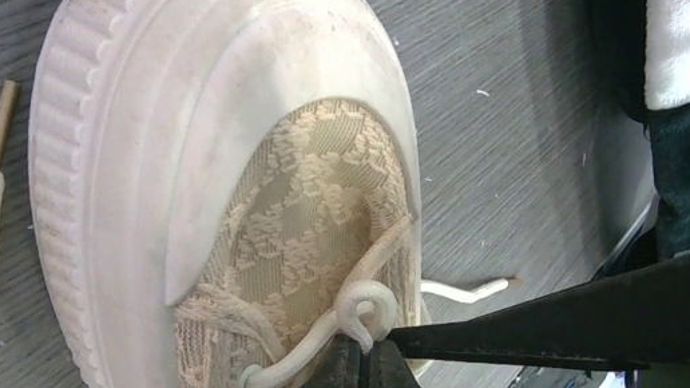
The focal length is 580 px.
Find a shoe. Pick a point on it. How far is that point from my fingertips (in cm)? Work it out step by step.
Where the fingertips would meet: pixel (360, 344), depth ~ 14.9 cm
Shoe: pixel (222, 137), depth ~ 10.2 cm
Forward = object depth - fingertip depth = 10.2 - 14.9 = -4.7 cm
Right of the fingertips ~ -2.4 cm
Down from the fingertips ~ -4.2 cm
Straight-line distance = sqrt(forward**2 + right**2 + down**2) = sqrt((-4.7)**2 + (-2.4)**2 + (-4.2)**2) = 6.7 cm
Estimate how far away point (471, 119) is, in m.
0.247
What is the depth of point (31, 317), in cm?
13.4
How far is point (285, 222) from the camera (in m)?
0.139
